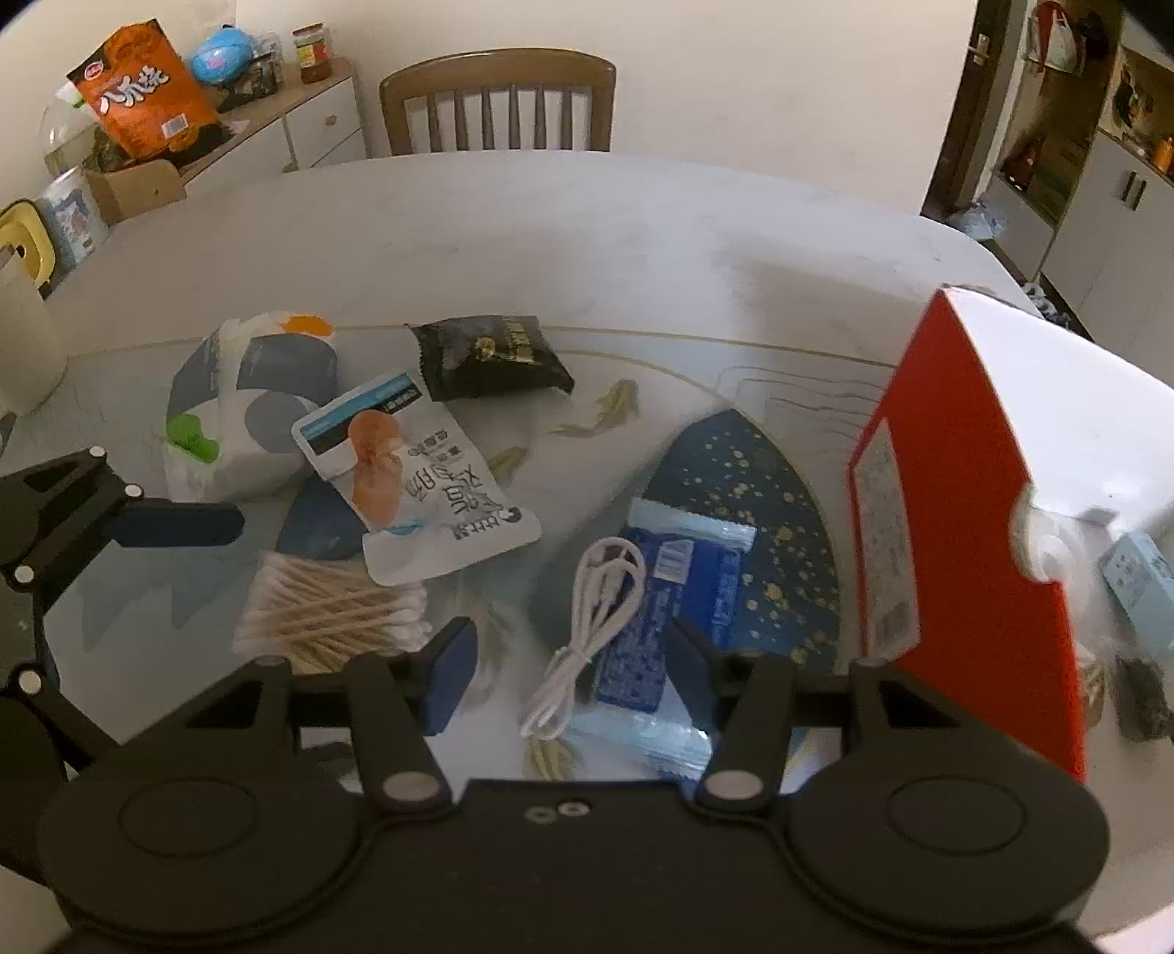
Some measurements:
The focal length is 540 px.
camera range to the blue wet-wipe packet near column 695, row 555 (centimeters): 19.3
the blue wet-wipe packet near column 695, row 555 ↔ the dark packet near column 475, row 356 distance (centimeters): 12.6
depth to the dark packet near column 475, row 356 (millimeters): 228
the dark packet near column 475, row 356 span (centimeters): 6.1
